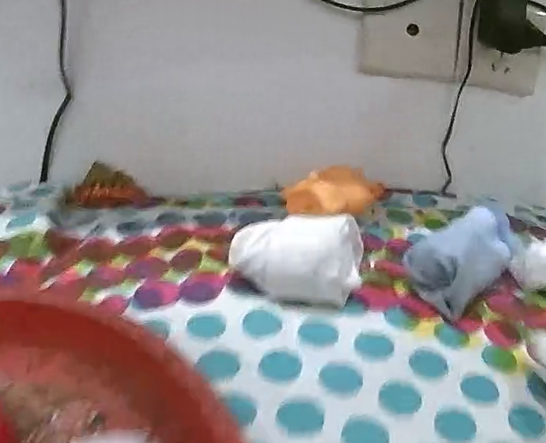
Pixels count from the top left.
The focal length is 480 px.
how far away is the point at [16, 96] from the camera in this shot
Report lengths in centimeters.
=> 39.1 centimeters
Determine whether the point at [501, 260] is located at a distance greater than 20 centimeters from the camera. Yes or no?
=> yes
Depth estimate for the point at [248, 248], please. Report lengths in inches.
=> 11.9 inches
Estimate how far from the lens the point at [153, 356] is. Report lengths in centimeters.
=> 21.5 centimeters
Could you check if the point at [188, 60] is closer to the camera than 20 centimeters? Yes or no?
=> no
